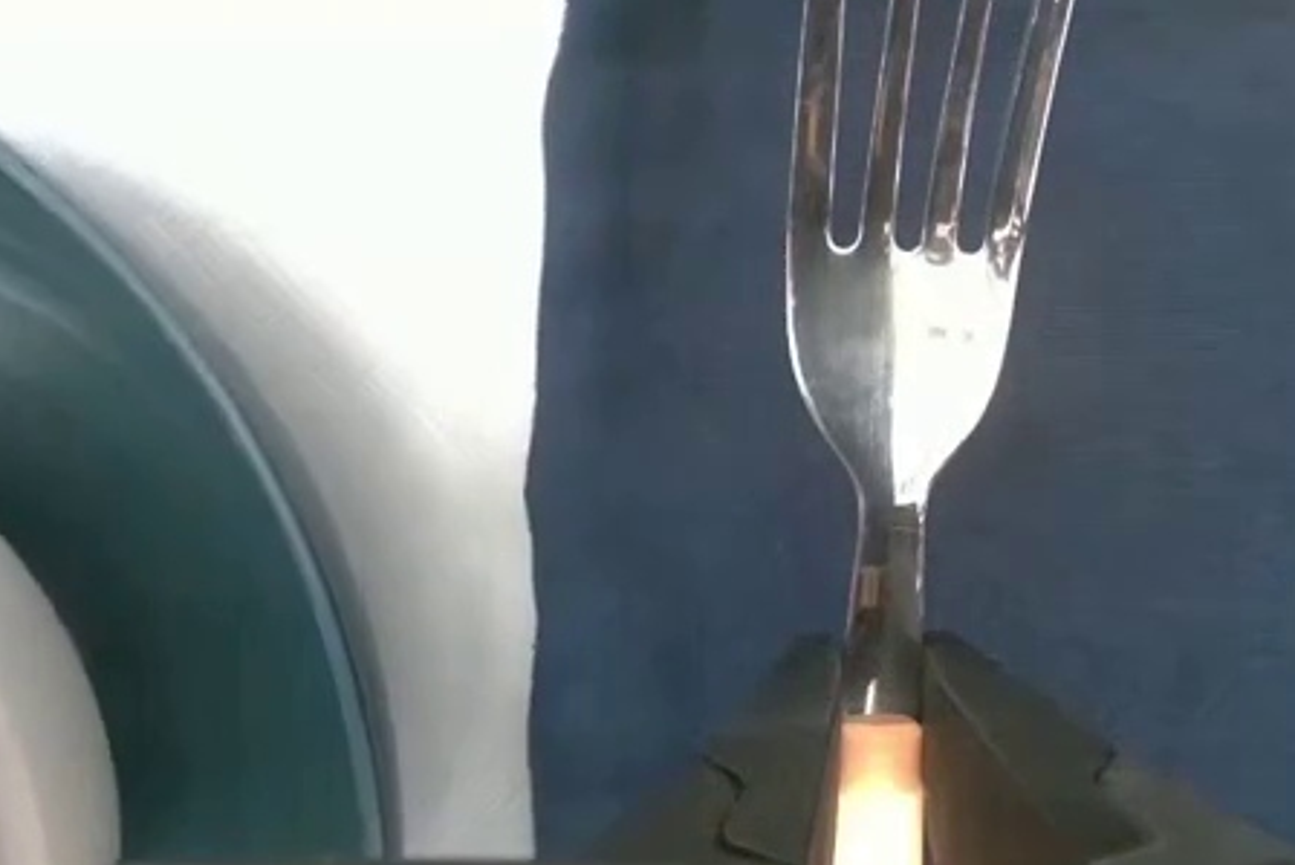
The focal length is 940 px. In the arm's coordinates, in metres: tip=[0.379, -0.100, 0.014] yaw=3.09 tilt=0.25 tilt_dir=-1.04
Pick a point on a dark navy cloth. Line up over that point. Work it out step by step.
Dark navy cloth: pixel (1212, 389)
Going straight down, the gripper lands at: (879, 620)
Gap right in the image ≈ 0.042 m
Gap up in the image ≈ 0.032 m
Image right, in the arm's axes = (cos(yaw), sin(yaw)) = (cos(3.09), sin(3.09)) = (-0.999, 0.052)
Image up, in the arm's axes = (-sin(yaw), cos(yaw)) = (-0.052, -0.999)
Move = gap right · image right + gap up · image up = 0.042 · (-0.999, 0.052) + 0.032 · (-0.052, -0.999) = (-0.044, -0.030) m
Target = tip + move = (0.379, -0.100) + (-0.044, -0.030) = (0.335, -0.130) m
Length of the move = √((-0.044)² + (-0.030)²) = 0.053 m
Lined up before moving (within 0.02 m)? 0.053 ≥ 0.02, so no
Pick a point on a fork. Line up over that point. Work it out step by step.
Fork: pixel (900, 302)
Going straight down, the gripper lands at: (879, 620)
Gap right in the image ≈ 0.002 m
Gap up in the image ≈ 0.042 m
Image right, in the arm's axes = (cos(yaw), sin(yaw)) = (cos(3.09), sin(3.09)) = (-0.999, 0.052)
Image up, in the arm's axes = (-sin(yaw), cos(yaw)) = (-0.052, -0.999)
Move = gap right · image right + gap up · image up = 0.002 · (-0.999, 0.052) + 0.042 · (-0.052, -0.999) = (-0.004, -0.042) m
Target = tip + move = (0.379, -0.100) + (-0.004, -0.042) = (0.375, -0.142) m
Length of the move = √((-0.004)² + (-0.042)²) = 0.042 m
Lined up before moving (within 0.02 m)? 0.042 ≥ 0.02, so no
